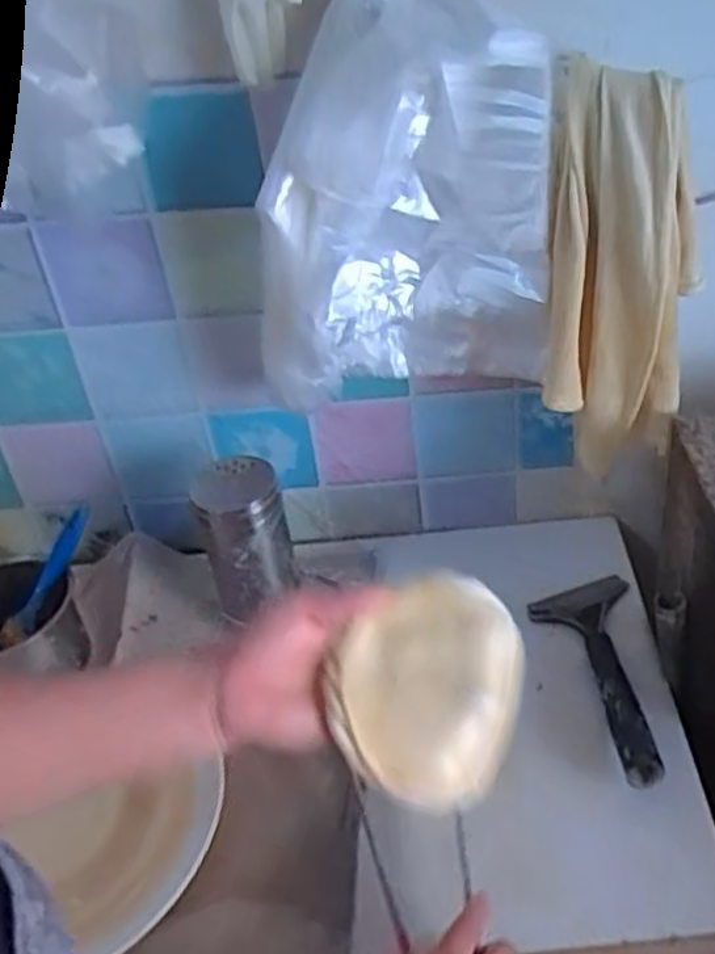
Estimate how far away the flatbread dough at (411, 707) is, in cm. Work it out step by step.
Opposite edges: (438, 572), (438, 814)
Actual size ~ 13.8 cm
Size in the image = 814 - 572 = 242 px
Focal length ~ 840 px
Distance from the camera = focal length * actual size / size in the image = 840 * 13.8 / 242 = 47.9 cm
